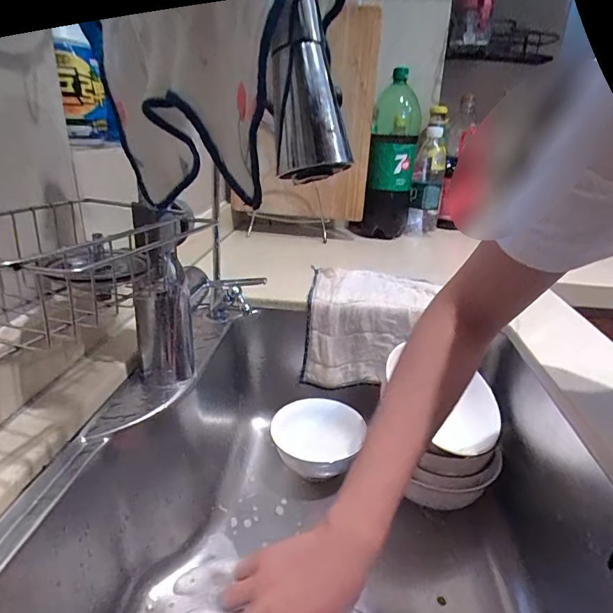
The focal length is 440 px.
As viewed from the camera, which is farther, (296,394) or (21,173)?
(296,394)

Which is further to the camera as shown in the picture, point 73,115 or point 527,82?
point 527,82

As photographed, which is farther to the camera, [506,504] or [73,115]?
[506,504]

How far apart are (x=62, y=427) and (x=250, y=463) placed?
292mm

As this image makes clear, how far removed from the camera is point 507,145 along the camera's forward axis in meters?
1.00

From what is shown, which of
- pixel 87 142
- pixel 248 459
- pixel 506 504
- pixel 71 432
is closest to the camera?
pixel 71 432

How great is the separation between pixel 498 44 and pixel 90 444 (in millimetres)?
1022

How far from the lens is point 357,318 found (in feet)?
1.96

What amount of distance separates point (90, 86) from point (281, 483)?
0.50 m

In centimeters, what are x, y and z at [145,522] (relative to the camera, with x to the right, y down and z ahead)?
(-16.2, 21.8, 44.3)

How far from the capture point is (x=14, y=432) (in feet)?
1.08

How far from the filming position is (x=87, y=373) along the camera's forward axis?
1.350ft

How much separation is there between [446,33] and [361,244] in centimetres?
45.3

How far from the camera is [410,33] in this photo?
0.84 m

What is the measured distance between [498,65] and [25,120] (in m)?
0.91

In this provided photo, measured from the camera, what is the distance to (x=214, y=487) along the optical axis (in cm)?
53.3

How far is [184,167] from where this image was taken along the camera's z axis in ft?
1.12

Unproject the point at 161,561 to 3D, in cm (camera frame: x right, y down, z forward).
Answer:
(-14.3, 25.1, 43.4)

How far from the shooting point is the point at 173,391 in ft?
1.40

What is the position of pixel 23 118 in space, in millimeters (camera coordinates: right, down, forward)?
(-239, -159, 372)

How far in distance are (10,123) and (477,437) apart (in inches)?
22.37

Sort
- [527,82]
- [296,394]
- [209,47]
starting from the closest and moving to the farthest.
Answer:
[209,47] < [296,394] < [527,82]

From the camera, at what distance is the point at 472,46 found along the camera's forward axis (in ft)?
2.96
